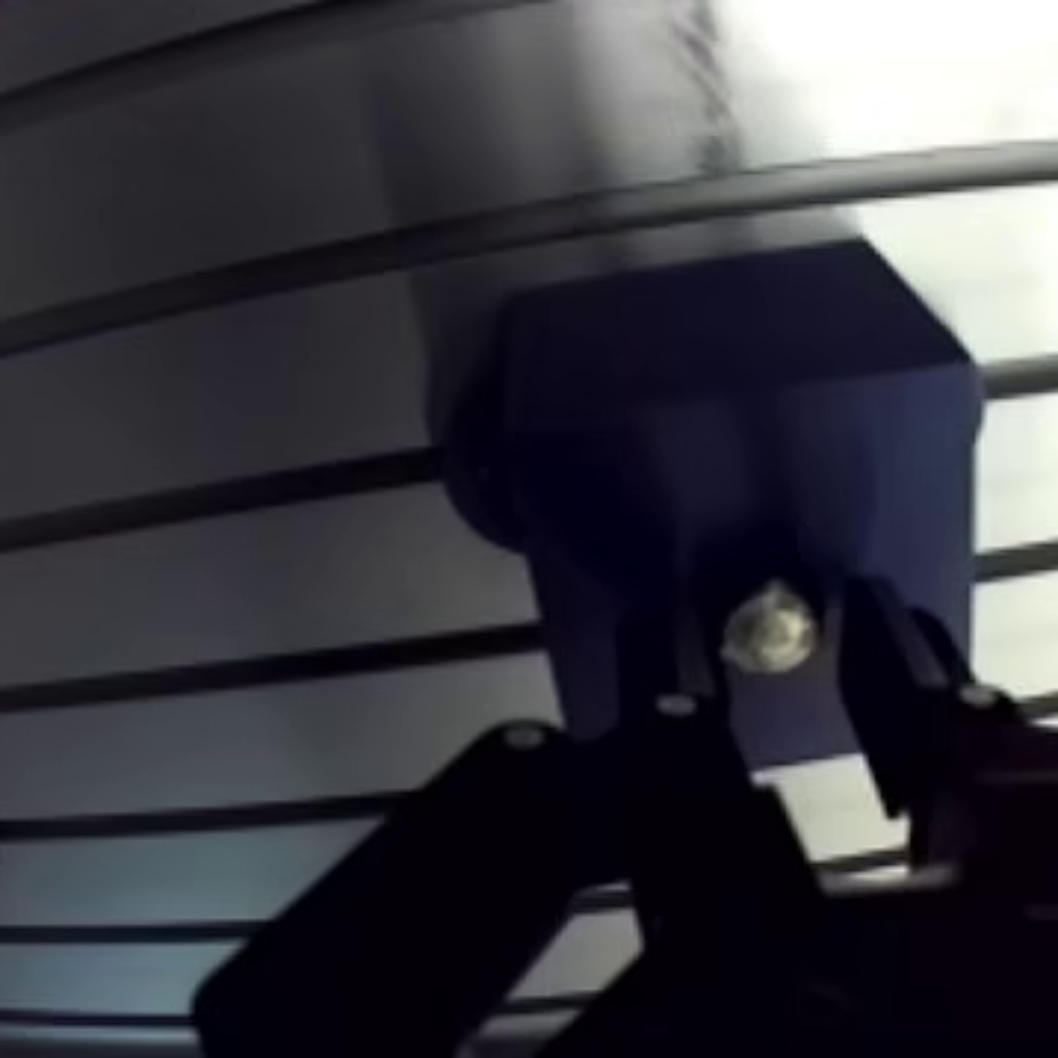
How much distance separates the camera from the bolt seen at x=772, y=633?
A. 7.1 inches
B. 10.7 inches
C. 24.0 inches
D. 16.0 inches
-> A
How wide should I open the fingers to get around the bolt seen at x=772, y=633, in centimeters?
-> 1.6 centimeters
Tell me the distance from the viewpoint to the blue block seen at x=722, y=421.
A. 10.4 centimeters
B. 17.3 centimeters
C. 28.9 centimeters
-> B
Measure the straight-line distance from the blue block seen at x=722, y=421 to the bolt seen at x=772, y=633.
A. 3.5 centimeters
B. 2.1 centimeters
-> A
